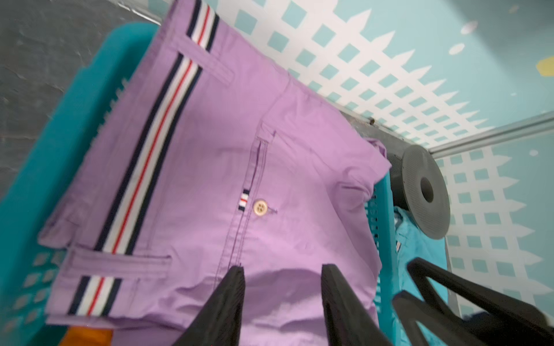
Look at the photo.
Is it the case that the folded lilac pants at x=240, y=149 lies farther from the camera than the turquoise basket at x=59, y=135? Yes.
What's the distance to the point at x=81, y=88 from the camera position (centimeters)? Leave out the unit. 13.5
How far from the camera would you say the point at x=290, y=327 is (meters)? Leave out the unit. 0.164
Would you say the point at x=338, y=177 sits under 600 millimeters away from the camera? Yes.
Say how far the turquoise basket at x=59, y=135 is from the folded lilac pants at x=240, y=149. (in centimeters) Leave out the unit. 12.4
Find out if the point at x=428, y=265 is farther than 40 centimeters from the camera No.
